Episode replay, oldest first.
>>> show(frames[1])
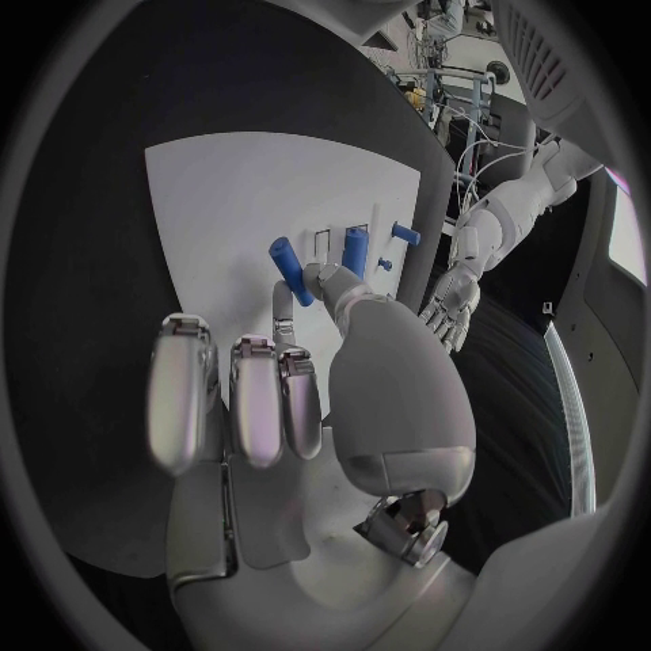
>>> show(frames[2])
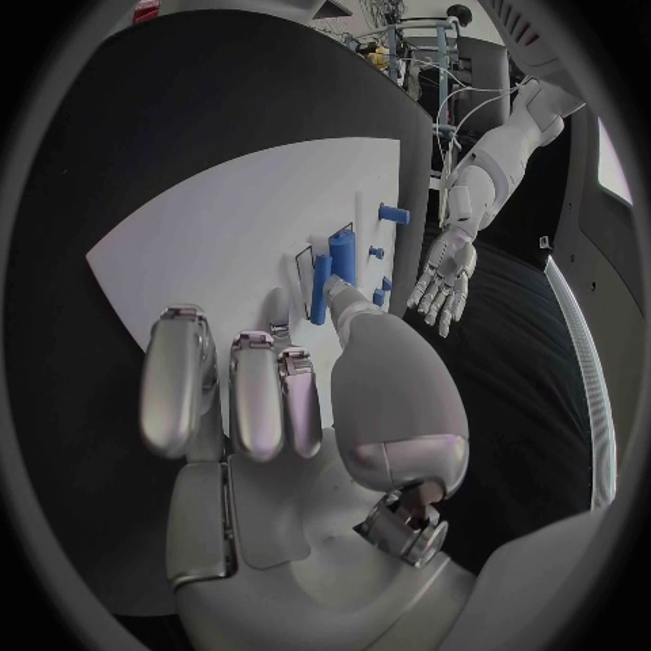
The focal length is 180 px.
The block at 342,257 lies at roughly 16.0 cm from the camera.
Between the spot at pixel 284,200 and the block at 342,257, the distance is 6.5 cm.
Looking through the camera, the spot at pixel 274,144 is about 10.3 cm away.
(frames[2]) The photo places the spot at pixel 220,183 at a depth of 8.7 cm.
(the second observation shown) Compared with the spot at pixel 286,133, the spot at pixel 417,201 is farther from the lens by 31.4 cm.
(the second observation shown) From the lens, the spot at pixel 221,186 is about 8.8 cm away.
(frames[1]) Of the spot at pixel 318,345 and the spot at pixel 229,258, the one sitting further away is the spot at pixel 318,345.
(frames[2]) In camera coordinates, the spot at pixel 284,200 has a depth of 12.6 cm.
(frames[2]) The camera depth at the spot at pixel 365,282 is 27.2 cm.
